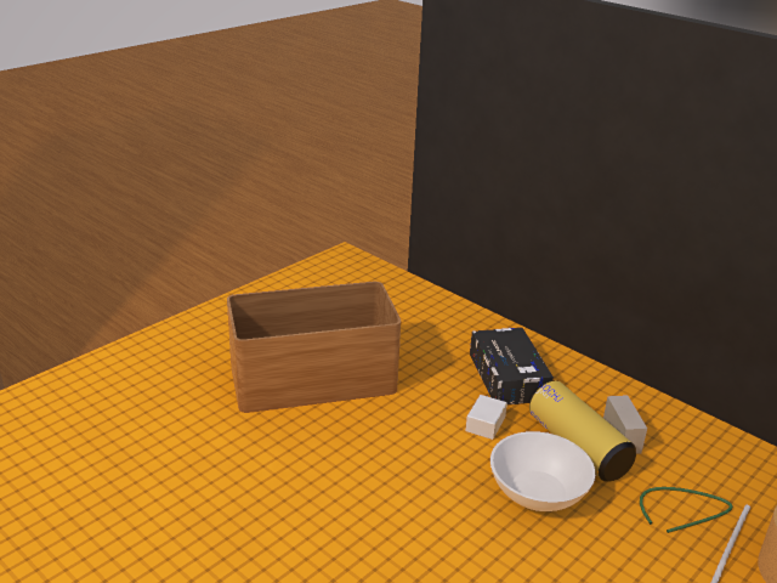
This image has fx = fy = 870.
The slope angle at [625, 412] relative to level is 1°.
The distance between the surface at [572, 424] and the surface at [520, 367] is 125 mm.
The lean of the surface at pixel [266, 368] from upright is 0°.
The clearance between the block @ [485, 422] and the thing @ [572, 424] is 27 mm.
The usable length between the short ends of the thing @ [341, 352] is 194 mm.
